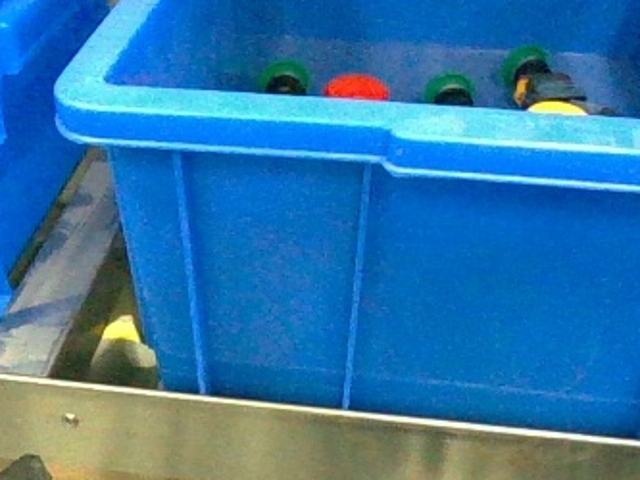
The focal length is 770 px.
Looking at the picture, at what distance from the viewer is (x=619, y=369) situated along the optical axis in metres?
0.32

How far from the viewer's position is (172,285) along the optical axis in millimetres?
315

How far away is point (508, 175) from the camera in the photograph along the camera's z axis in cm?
24.5

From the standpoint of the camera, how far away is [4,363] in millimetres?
371

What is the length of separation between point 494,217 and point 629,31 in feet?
1.58

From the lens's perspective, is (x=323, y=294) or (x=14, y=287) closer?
(x=323, y=294)

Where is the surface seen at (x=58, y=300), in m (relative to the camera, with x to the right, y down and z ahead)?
(-0.140, 0.032, 0.404)

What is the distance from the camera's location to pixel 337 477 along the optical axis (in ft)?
1.09

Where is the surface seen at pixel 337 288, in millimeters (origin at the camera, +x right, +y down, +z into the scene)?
(7, 20, 307)

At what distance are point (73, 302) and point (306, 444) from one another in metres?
0.16

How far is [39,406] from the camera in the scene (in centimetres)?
32.2

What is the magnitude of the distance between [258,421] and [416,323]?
77mm

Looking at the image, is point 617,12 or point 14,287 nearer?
point 14,287

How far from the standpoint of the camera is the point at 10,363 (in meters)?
0.37

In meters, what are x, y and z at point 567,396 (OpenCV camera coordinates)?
(0.108, 0.068, 0.333)

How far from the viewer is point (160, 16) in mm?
338

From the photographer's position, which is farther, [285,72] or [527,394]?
[285,72]

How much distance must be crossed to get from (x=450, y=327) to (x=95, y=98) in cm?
16.2

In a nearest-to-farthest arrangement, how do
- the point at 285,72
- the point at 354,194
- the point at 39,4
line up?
1. the point at 354,194
2. the point at 39,4
3. the point at 285,72

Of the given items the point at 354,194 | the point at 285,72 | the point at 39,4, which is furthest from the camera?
the point at 285,72

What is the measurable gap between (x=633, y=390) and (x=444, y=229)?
12.1 cm

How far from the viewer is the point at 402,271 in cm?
29.7
